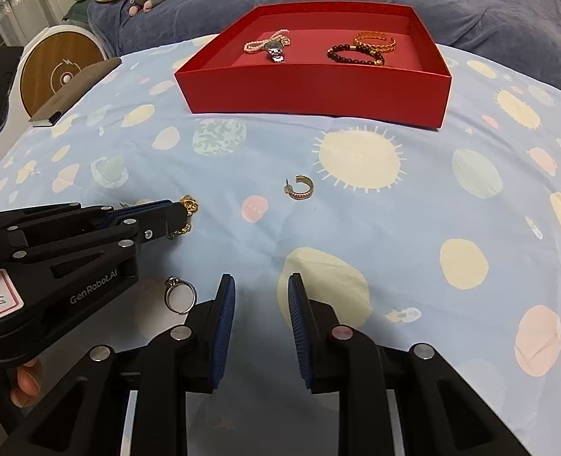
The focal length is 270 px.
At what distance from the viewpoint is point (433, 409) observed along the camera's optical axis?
4.8cm

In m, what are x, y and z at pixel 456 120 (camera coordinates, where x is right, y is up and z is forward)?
(0.161, 0.092, 0.195)

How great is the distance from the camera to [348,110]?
20.4 centimetres

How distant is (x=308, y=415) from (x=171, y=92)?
348mm

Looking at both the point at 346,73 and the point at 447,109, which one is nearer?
the point at 346,73

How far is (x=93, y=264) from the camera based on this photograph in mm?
84

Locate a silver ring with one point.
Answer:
(179, 294)

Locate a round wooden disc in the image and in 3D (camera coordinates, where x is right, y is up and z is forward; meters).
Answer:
[57, 70], at (-0.899, 0.630, 0.688)

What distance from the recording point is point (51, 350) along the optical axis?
13.4 cm

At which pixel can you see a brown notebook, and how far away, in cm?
[75, 95], 36.7 cm

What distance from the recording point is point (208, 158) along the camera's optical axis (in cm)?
20.9

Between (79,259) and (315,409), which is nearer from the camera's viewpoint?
(79,259)

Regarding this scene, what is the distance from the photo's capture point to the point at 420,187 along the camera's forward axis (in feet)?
0.55

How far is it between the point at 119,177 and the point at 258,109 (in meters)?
0.14

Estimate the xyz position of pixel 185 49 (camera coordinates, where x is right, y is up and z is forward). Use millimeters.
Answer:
(-159, 302, 372)

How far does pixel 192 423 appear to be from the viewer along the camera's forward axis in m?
0.11

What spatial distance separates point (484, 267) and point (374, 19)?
36.2cm

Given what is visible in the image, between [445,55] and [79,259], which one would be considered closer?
[79,259]

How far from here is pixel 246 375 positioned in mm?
123

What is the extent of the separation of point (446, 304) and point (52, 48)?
4.405ft
